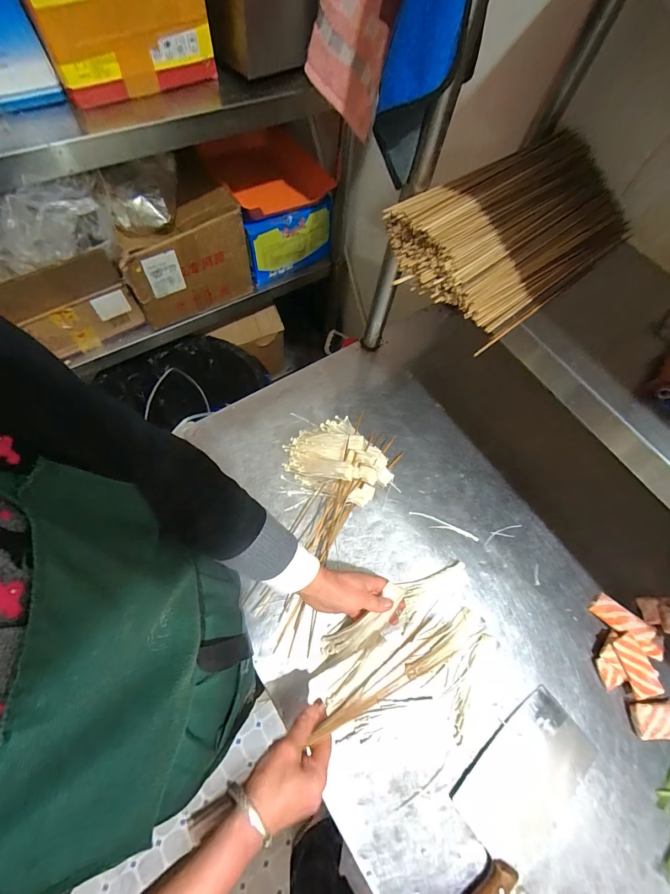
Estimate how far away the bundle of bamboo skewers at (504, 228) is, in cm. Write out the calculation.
Opposite edges: (397, 281), (602, 173)
Real size ≈ 31.9 cm
Size in pixels = √((602 - 397)² + (281 - 173)²) = 232 px
Focal length ≈ 350 px
Depth = focal length × real size / size in pixels = 350 × 31.9 / 232 = 48.1 cm
